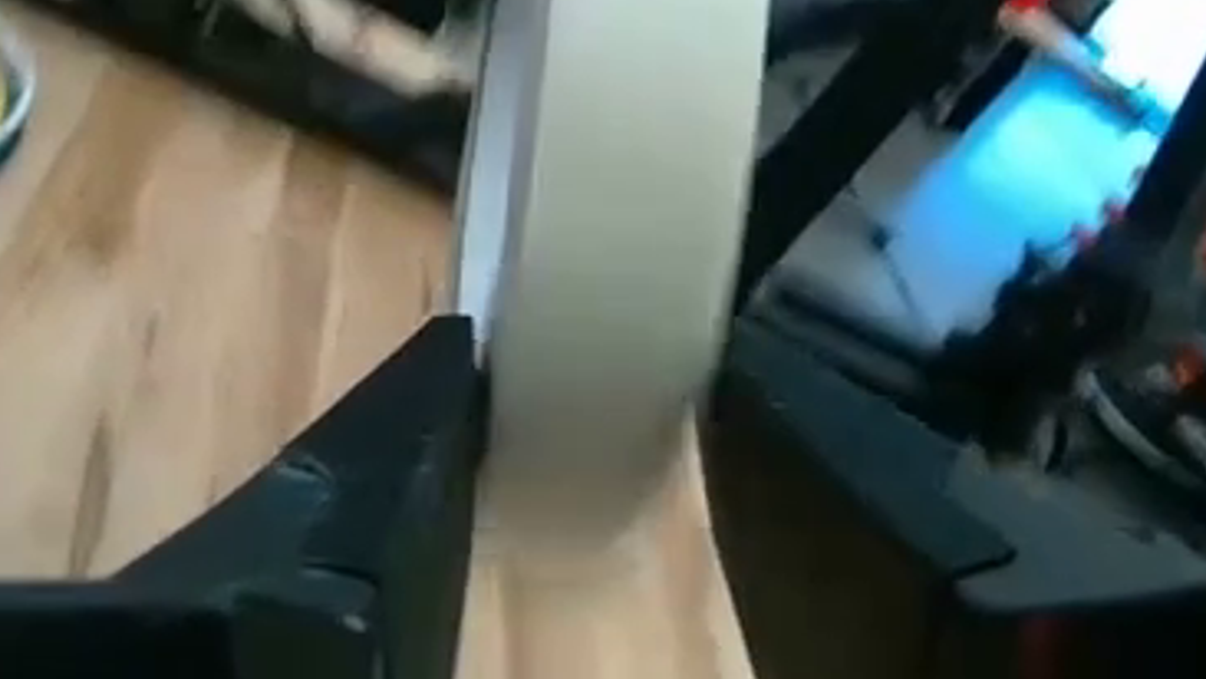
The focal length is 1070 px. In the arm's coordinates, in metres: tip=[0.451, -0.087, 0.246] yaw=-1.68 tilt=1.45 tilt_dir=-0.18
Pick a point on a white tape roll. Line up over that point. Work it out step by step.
White tape roll: at (617, 87)
Where the gripper would land: below the picture
Gap right in the picture ~ -0.018 m
Gap up in the picture ~ -0.009 m, ignoring height (the point only appears above the landing spot because of the viewpoint)
Picture right, in the arm's axes = (cos(yaw), sin(yaw)) = (cos(-1.68), sin(-1.68)) = (-0.109, -0.994)
Picture up, in the arm's axes = (-sin(yaw), cos(yaw)) = (0.994, -0.109)
Move = gap right * picture right + gap up * picture up = -0.018 * (-0.109, -0.994) + (-0.009) * (0.994, -0.109) = (-0.007, 0.019) m
New position = tip + move = (0.451, -0.087) + (-0.007, 0.019) = (0.444, -0.068) m
Length of the move = sqrt((-0.007)**2 + 0.019**2) = 0.02025 m
Lined up before the move (within 0.02 m)? 0.02025 >= 0.02, so no
